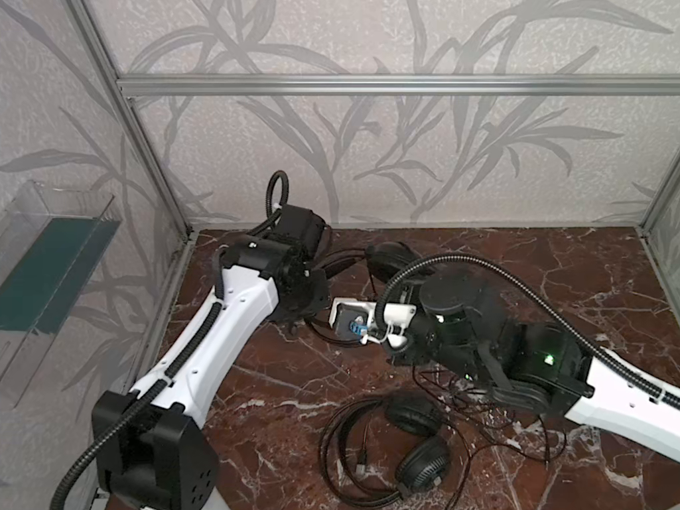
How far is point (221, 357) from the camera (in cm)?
50.0
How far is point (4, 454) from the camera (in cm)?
71.6
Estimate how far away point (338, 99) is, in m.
1.01
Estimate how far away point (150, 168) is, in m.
1.09
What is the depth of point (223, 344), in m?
0.50
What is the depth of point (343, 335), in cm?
50.5
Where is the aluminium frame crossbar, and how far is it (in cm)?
(132, 87), 95.6 cm
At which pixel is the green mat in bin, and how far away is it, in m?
(54, 270), 0.665 m
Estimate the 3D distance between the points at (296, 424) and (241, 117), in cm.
64.1
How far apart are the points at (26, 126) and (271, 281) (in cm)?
53.3
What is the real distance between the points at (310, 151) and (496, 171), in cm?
43.8
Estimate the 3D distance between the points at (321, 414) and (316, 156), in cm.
56.9
